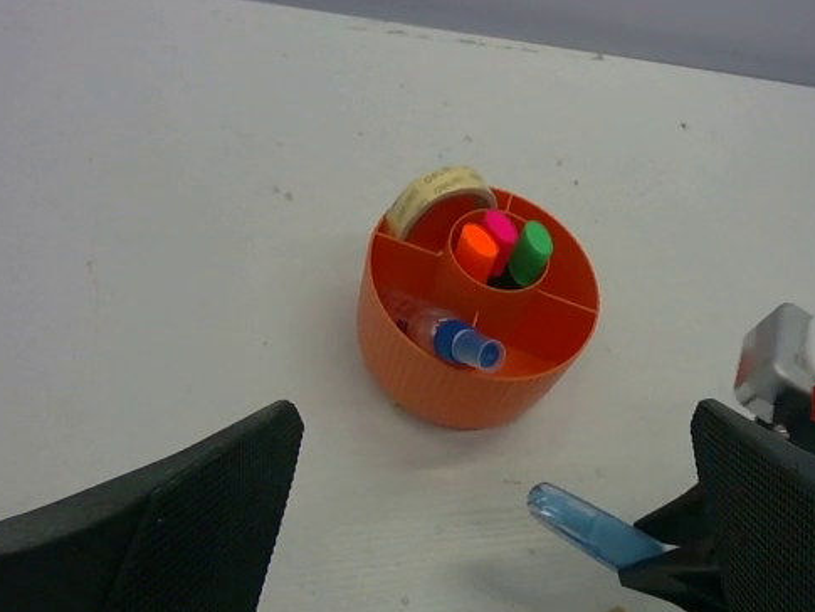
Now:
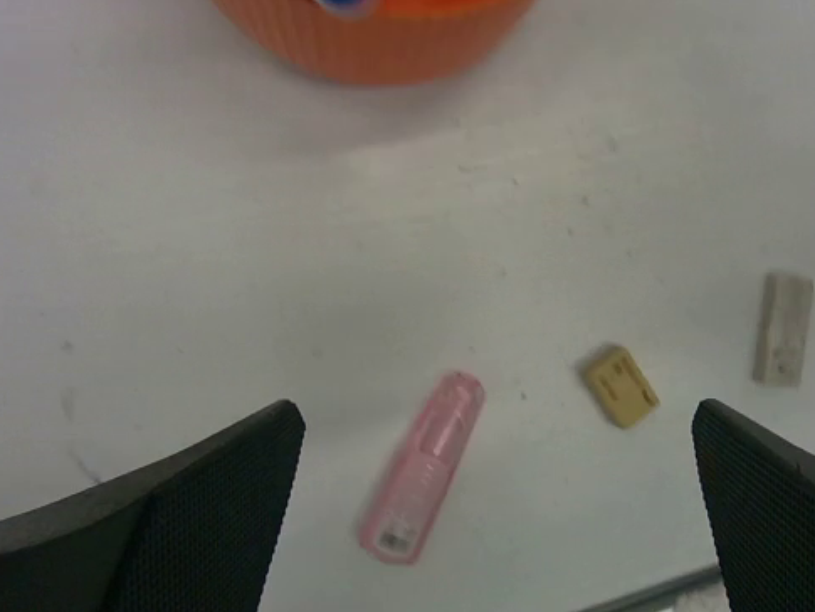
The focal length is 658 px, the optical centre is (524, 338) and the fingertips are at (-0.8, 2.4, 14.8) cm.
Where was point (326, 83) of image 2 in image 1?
[430, 426]
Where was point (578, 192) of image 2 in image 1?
[580, 500]
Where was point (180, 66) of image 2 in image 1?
[342, 413]
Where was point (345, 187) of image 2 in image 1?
[434, 489]
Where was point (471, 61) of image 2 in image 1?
[517, 414]
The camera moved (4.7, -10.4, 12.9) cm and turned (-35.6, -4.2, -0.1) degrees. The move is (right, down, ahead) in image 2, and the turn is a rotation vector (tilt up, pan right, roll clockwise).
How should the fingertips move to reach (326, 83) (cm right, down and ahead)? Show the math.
Same point in image 1: (430, 426)
Lens distortion: small
Without the rotation = (430, 426) rotated by (35.6, 4.2, 0.1) degrees = (472, -11)
Parallax in x = 472 − 326 = 146 px
Pixels from centre = 472 − 524 = -52 px
Depth = (focal length × move right − pixels from centre × move ahead) ÷ parallax = (658 × 4.7 − (-52) × 12.9) ÷ 146 = (3092.6 − (-670.8)) ÷ 146 = 3763.4 ÷ 146 = 25.8 cm
Right of the camera = (x − centre x) × depth ÷ focal length = (326 − 524) × 25.8 ÷ 658 = -7.8 cm
Down from the camera = (y − centre y) × depth ÷ focal length = (83 − 338) × 25.8 ÷ 658 = -10.0 cm
Offset = (right, down, depth) − fingertips = (-7.8, -10.0, 25.8) − (-0.8, 2.4, 14.8) = (-7.0, -12.4, 11.0) cm
Between the fingers? no
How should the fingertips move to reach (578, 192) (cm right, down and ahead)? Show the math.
Same point in image 1: (580, 500)
Lens distortion: small
Without the rotation = (580, 500) rotated by (35.6, 4.2, 0.1) degrees = (634, 75)
Parallax in y = 75 − 192 = -117 px
Pixels from centre = 75 − 338 = -263 px
Depth = (focal length × move down − pixels from centre × move ahead) ÷ parallax = (658 × (-10.4) − (-263) × 12.9) ÷ (-117) = (-6843.2 − (-3392.7)) ÷ (-117) = -3450.5 ÷ (-117) = 29.5 cm
Right of the camera = (x − centre x) × depth ÷ focal length = (578 − 524) × 29.5 ÷ 658 = 2.4 cm
Down from the camera = (y − centre y) × depth ÷ focal length = (192 − 338) × 29.5 ÷ 658 = -6.5 cm
Offset = (right, down, depth) − fingertips = (2.4, -6.5, 29.5) − (-0.8, 2.4, 14.8) = (3.2, -8.9, 14.7) cm
Between the fingers? no
